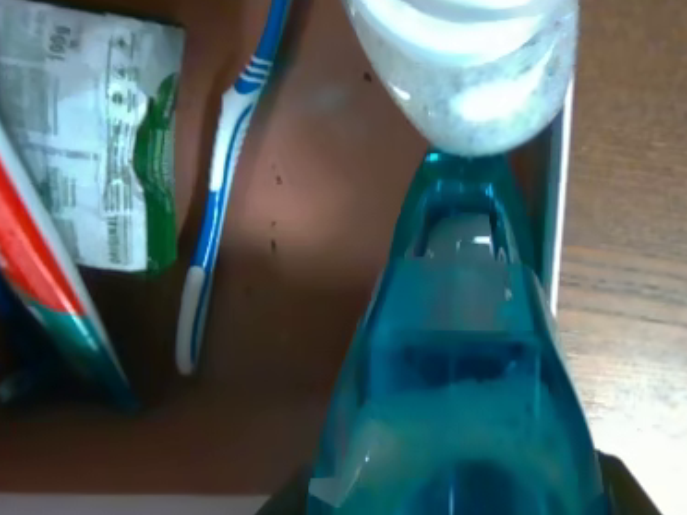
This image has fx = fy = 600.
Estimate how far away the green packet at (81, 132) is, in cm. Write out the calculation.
Real size ~ 8.3 cm
Endpoints: (77, 260), (86, 11)
Size in pixels = sqrt((86 - 77)**2 + (260 - 11)**2) = 249 px
Distance = focal length * real size / size in pixels = 600 * 8.3 / 249 = 20.0 cm
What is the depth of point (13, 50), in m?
0.186
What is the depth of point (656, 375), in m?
0.266
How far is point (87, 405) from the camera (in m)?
0.235
